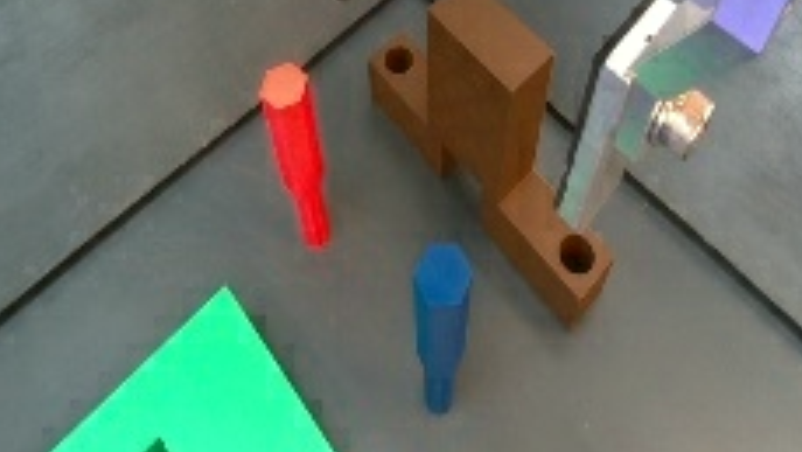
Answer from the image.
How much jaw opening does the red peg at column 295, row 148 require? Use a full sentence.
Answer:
The real width of the red peg at column 295, row 148 is roughly 2.4 cm.
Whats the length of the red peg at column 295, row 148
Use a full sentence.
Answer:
At its longest, the red peg at column 295, row 148 measures roughly 9.6 cm.
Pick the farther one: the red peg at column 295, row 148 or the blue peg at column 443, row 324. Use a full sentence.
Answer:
When the red peg at column 295, row 148 and the blue peg at column 443, row 324 are compared by camera distance, the farther is the red peg.
